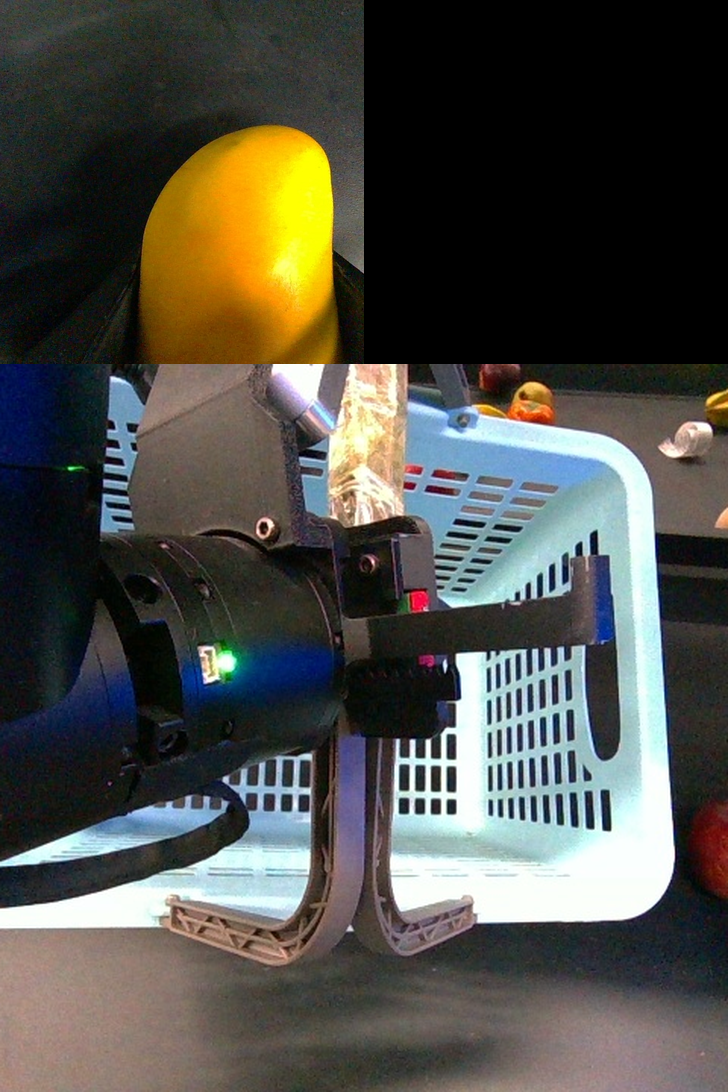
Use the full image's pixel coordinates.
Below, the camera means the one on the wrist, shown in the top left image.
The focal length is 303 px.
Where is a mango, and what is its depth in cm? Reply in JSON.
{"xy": [238, 251], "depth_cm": 6.7}
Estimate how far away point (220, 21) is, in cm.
14.5
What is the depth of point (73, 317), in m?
0.067
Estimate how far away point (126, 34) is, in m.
0.148
